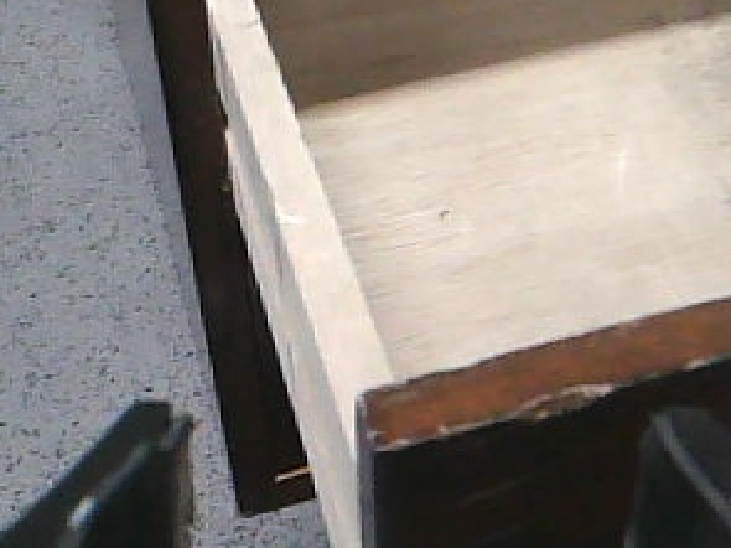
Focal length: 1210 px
Operator: From the camera, how far is point (353, 335)?
A) 4 centimetres B) 17 centimetres C) 9 centimetres
Robot: B) 17 centimetres
Operator: From the camera, how far is point (474, 154)?
A) 30 centimetres B) 47 centimetres
Robot: A) 30 centimetres
Operator: Which one's nearer, point (372, 202) or point (30, 135)?
A) point (372, 202) B) point (30, 135)
Robot: A) point (372, 202)
Operator: From the camera, how far is point (633, 80)?
A) 51 centimetres B) 31 centimetres C) 133 centimetres D) 82 centimetres
Robot: B) 31 centimetres
Operator: Please tell me the depth of point (561, 107) as seen from the camera.
A) 22 centimetres B) 31 centimetres C) 15 centimetres
Robot: B) 31 centimetres
Operator: For the log: distance between point (372, 202) and point (561, 107)?
A) 3 centimetres B) 6 centimetres
Robot: B) 6 centimetres
